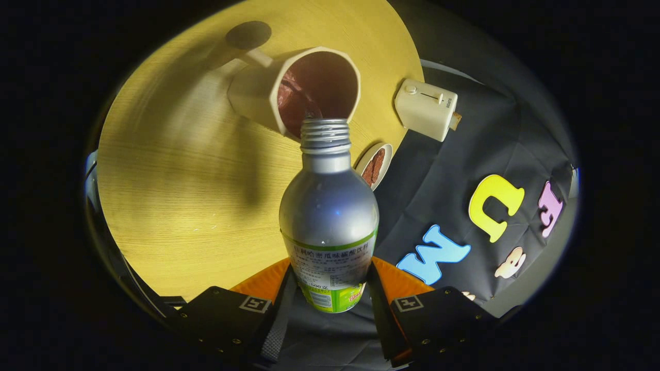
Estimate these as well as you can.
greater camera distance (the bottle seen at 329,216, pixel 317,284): pixel 317,284
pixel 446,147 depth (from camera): 60.2 cm
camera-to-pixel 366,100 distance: 32.6 cm
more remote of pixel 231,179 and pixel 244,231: pixel 244,231
